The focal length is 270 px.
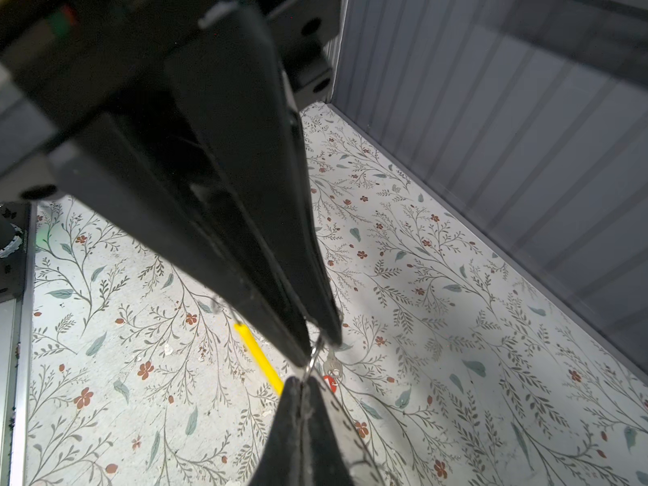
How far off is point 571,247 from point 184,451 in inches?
24.46

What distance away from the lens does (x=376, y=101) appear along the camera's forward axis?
0.728 meters

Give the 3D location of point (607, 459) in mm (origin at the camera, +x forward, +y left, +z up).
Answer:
(355, -332, -238)

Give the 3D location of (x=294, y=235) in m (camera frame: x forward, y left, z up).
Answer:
(0.068, 0.008, 0.002)

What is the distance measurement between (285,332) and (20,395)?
1.336 ft

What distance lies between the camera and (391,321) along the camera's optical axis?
416mm

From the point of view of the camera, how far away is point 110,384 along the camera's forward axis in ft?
0.990

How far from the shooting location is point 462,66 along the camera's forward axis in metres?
0.528

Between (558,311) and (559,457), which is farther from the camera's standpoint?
(558,311)

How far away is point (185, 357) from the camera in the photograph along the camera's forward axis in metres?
0.335

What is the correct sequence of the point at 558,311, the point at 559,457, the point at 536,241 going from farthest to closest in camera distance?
the point at 536,241 > the point at 558,311 > the point at 559,457

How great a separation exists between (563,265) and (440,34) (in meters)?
0.457

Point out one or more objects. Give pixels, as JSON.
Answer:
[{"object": "keyring", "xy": [314, 355]}]

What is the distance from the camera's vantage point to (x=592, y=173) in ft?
1.415

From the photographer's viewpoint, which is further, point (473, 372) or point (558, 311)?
point (558, 311)

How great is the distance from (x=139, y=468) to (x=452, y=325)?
1.391 ft

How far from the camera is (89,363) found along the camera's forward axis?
31.0 centimetres

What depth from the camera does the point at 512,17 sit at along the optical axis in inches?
17.53
